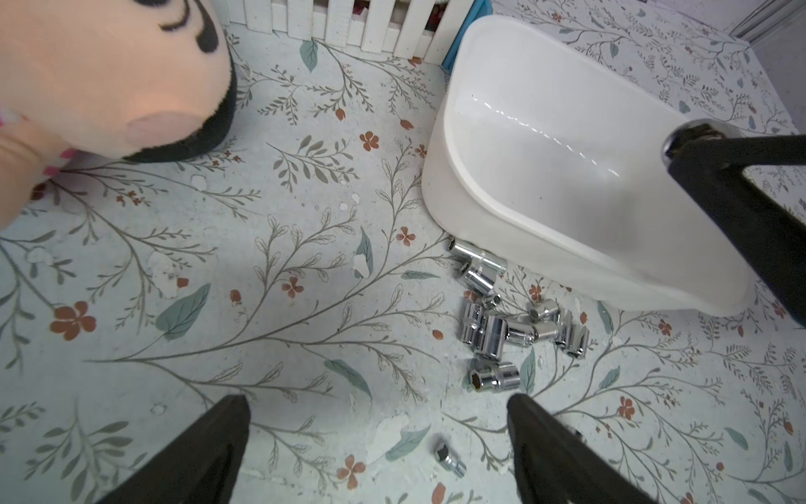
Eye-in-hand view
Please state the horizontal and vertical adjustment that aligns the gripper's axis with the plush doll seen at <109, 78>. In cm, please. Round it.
The alignment correction needed for the plush doll seen at <109, 78> in gripper coordinates is 10 centimeters to the left and 9 centimeters up.
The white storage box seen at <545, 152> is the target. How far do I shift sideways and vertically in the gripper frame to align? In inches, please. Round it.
Shift 6 inches to the right and 2 inches up.
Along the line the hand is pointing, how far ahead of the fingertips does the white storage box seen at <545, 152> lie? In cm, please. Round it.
I'd say 21 centimeters.
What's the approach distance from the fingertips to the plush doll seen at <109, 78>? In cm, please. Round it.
About 6 centimeters, forward only.
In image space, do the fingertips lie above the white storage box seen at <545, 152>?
No.
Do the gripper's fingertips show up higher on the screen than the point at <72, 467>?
Yes.
